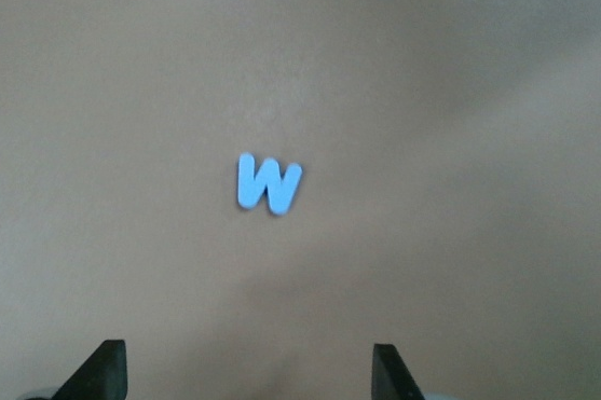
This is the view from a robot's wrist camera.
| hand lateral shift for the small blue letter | 5 millimetres right |
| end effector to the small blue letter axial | 92 millimetres |
